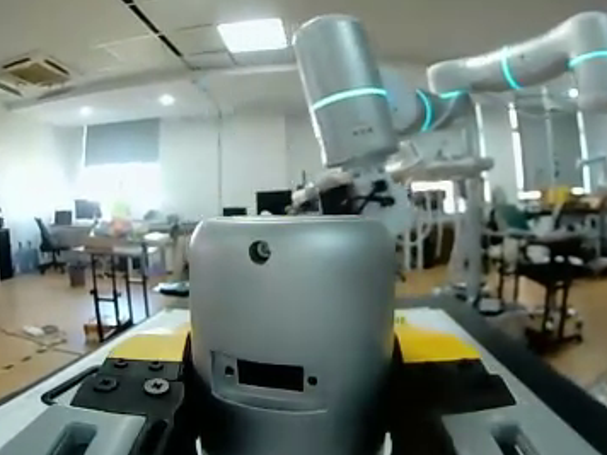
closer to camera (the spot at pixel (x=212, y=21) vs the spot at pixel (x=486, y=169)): spot at pixel (x=486, y=169)
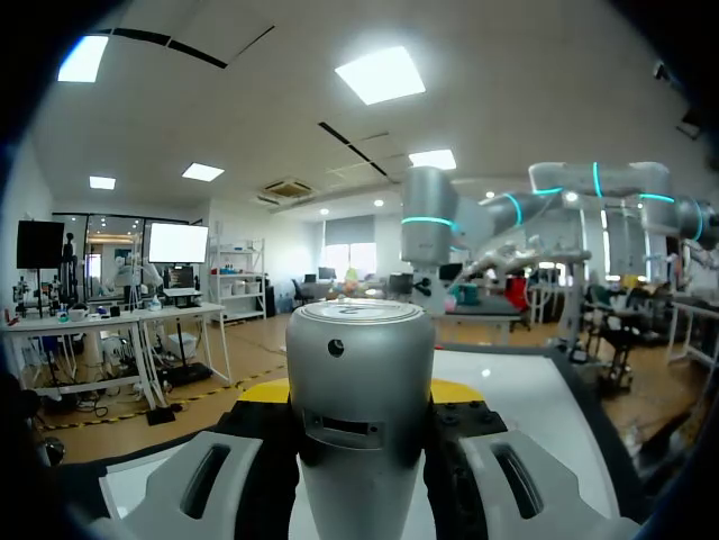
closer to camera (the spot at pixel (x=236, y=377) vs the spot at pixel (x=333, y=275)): spot at pixel (x=236, y=377)
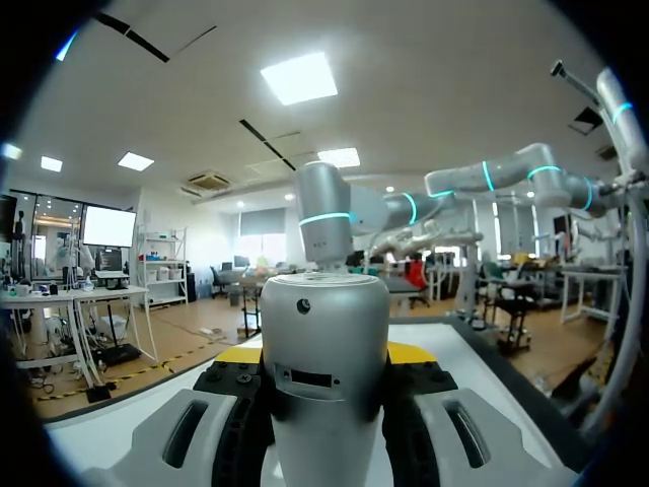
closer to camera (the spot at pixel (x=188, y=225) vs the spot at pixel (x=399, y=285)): spot at pixel (x=399, y=285)
